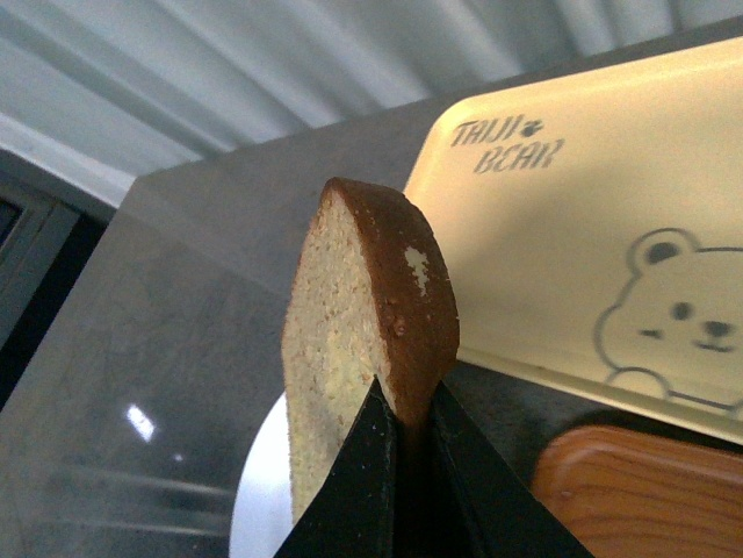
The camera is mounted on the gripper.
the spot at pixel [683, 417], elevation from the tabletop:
0.6 inches
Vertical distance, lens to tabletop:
10.0 inches
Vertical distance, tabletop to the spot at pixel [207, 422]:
0.0 inches
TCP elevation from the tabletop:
6.9 inches
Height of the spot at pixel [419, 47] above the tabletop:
2.1 inches
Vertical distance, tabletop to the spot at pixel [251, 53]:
4.7 inches
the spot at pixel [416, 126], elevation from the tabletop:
0.0 inches
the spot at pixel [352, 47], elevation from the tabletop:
3.0 inches
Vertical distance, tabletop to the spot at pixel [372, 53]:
2.4 inches
